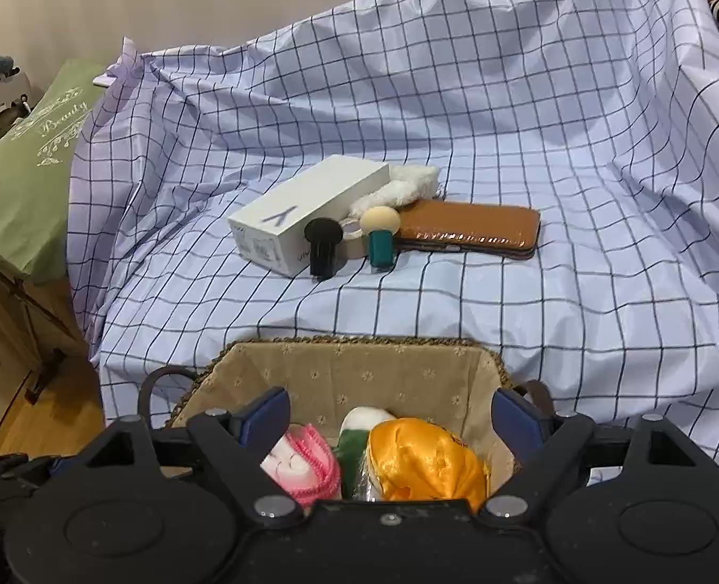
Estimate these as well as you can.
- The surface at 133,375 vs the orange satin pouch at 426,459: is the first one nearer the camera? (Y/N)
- N
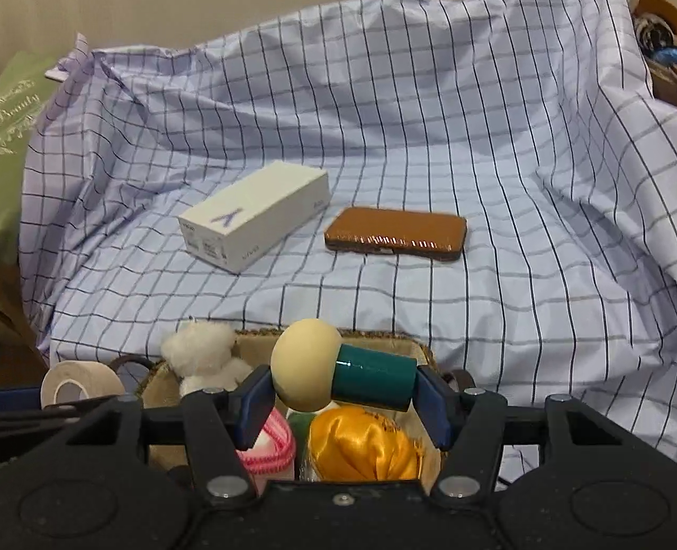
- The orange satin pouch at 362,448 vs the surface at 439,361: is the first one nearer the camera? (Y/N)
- Y
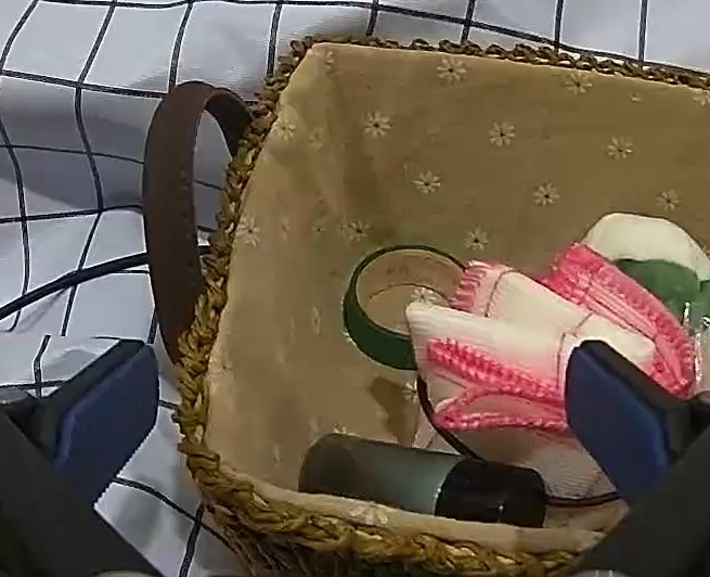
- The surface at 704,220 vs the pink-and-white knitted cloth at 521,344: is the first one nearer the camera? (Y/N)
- N
